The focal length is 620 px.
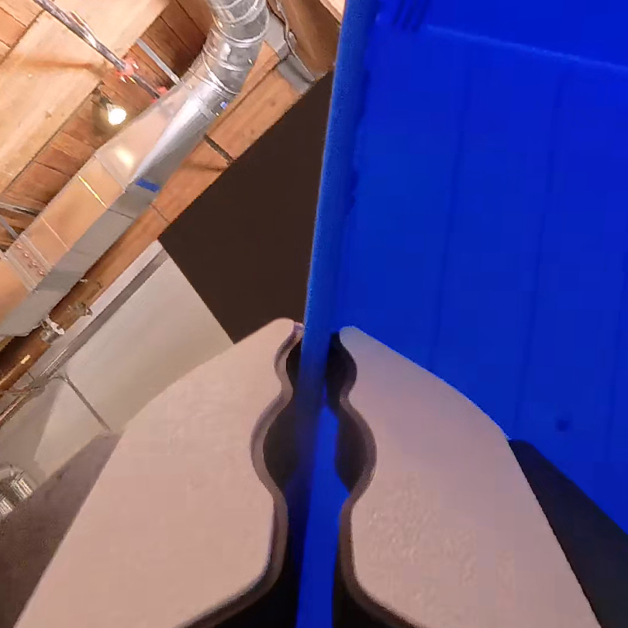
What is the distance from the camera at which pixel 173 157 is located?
3.500 m

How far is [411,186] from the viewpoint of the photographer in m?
0.224

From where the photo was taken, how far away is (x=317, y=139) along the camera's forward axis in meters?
0.619

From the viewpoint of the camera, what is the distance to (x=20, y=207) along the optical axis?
414.5cm

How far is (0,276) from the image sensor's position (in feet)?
11.688

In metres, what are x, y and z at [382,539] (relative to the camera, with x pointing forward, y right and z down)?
(0.075, 0.009, 0.028)

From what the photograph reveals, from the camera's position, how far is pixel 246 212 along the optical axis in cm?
62.8

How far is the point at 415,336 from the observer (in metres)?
0.218

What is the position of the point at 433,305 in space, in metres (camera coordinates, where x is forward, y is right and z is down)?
(0.220, 0.042, -0.001)

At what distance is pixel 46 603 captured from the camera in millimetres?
66

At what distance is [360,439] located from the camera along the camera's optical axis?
0.094 m
